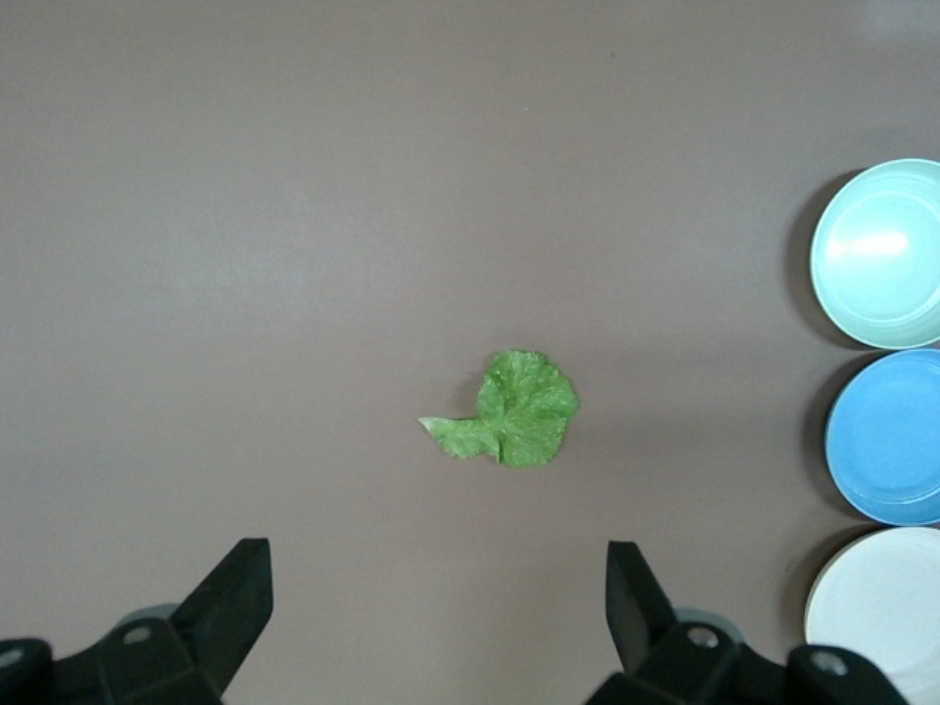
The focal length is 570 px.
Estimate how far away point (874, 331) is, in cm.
61.0
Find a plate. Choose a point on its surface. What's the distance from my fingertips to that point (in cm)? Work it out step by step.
Where the fingertips would meet: at (438, 574), depth ≈ 16.4 cm
Plate: at (876, 241), depth ≈ 60.5 cm
Ahead = object depth - fingertip depth = 60.5 - 16.4 = 44.1 cm
Right of the fingertips ≈ 44.1 cm
Down from the fingertips ≈ -18.8 cm
Distance = √(ahead² + right² + down²) = √(44.1² + 44.1² + (-18.8)²) = 65.1 cm
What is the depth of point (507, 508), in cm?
63.8
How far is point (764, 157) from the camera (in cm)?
60.5
